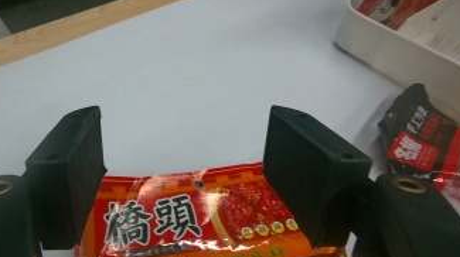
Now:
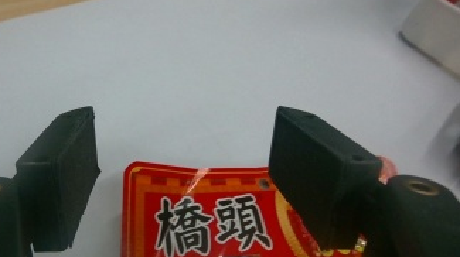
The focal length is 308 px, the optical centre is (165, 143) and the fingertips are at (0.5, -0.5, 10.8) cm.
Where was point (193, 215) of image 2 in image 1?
[136, 214]
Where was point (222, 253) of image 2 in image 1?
[160, 242]
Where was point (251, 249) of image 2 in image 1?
[183, 237]
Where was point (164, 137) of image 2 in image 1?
[117, 154]
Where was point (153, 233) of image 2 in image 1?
[102, 231]
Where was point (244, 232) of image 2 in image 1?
[178, 224]
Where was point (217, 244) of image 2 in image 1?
[155, 236]
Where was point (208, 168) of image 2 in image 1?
[151, 176]
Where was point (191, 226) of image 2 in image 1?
[134, 223]
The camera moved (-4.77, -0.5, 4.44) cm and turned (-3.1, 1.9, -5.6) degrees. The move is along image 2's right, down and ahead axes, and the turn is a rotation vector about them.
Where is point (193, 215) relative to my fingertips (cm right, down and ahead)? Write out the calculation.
Same point in image 1: (136, 214)
Lens distortion: small
Corrected for the turn = (136, 214) rotated by (3.1, -1.9, 5.6) degrees = (120, 193)
Shift in x = 120 - 193 = -73 px
Pixels from centre = 120 - 165 = -45 px
Depth = (focal length * move right - pixels from centre * move ahead) / shift = (308 * (-4.77) - (-45) * 4.44) / (-73) = (-1469.16 - (-199.8)) / (-73) = -1269.36 / (-73) = 17.4 cm
Right of the camera = (x - centre x) * depth / focal length = (193 - 165) * 17.4 / 308 = 1.6 cm
Down from the camera = (y - centre y) * depth / focal length = (215 - 143) * 17.4 / 308 = 4.1 cm
Offset = (right, down, depth) - fingertips = (1.6, 4.1, 17.4) - (0.5, -0.5, 10.8) = (1.1, 4.6, 6.6) cm
Between the fingers? no
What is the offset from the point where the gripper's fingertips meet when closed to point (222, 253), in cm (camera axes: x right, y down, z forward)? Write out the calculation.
Same point in image 1: (160, 242)
Lens distortion: small
Corrected for the turn = (160, 242) rotated by (3.1, -1.9, 5.6) degrees = (141, 223)
Shift in x = 141 - 222 = -81 px
Pixels from centre = 141 - 165 = -24 px
Depth = (focal length * move right - pixels from centre * move ahead) / shift = (308 * (-4.77) - (-24) * 4.44) / (-81) = (-1469.16 - (-106.56)) / (-81) = -1362.6 / (-81) = 16.8 cm
Right of the camera = (x - centre x) * depth / focal length = (222 - 165) * 16.8 / 308 = 3.1 cm
Down from the camera = (y - centre y) * depth / focal length = (253 - 143) * 16.8 / 308 = 6.0 cm
Offset = (right, down, depth) - fingertips = (3.1, 6.0, 16.8) - (0.5, -0.5, 10.8) = (2.6, 6.5, 6.0) cm
Between the fingers? no
